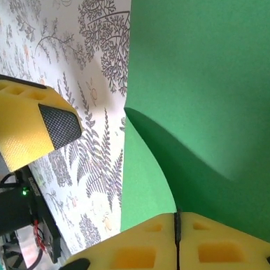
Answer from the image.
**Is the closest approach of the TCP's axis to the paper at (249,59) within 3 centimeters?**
No.

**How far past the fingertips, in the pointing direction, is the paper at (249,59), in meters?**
0.014 meters.

